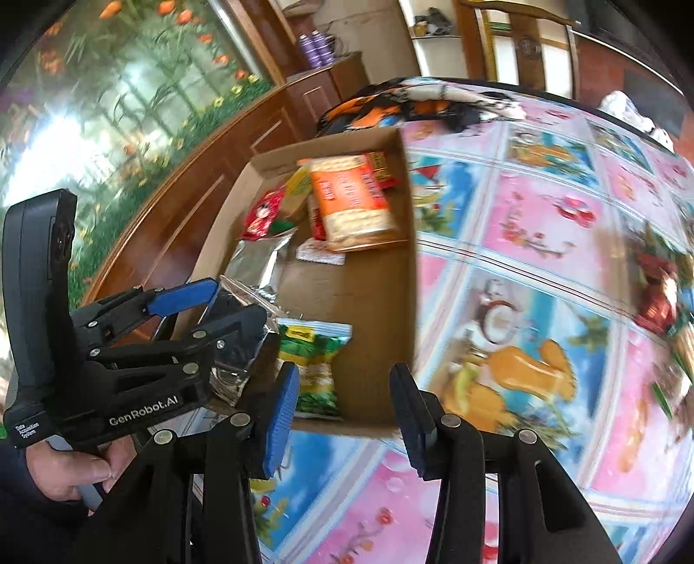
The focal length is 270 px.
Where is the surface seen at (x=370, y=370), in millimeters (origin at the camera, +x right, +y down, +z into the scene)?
(19, 48, 175)

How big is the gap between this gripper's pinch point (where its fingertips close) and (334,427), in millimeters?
33

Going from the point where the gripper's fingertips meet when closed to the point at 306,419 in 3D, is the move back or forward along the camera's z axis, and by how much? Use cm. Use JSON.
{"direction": "forward", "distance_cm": 2.3}

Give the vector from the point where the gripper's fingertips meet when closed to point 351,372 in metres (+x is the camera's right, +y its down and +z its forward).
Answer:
(0.005, 0.014, 0.050)

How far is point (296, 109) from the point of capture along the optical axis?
3.549ft

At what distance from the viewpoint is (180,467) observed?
0.185 feet

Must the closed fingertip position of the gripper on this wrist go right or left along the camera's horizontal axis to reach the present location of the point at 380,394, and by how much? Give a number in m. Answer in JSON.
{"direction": "right", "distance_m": 0.024}

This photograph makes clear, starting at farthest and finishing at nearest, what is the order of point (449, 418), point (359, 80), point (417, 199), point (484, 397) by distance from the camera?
point (359, 80) → point (417, 199) → point (484, 397) → point (449, 418)

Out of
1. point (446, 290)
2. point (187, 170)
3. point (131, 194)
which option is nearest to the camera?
point (446, 290)

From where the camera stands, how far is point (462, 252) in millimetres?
201

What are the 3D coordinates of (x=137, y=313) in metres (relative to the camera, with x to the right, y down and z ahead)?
(-0.141, 0.009, 0.143)

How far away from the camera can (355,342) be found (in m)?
0.189

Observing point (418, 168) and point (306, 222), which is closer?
point (306, 222)

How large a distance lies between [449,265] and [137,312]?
23.5 cm

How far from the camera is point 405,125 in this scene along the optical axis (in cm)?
33.6

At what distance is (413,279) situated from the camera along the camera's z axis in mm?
165

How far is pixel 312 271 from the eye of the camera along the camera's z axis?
0.753 ft

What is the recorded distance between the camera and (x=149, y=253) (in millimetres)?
729

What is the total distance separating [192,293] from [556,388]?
265 mm

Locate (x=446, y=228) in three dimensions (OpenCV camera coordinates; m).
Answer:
(0.092, -0.063, 0.218)

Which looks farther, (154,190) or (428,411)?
(154,190)

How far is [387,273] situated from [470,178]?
0.152m

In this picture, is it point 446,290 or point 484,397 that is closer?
point 484,397

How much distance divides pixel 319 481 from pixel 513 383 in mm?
144

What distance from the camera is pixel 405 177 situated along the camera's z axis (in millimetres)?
225

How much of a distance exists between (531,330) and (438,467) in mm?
139

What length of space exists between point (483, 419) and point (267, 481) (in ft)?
0.517
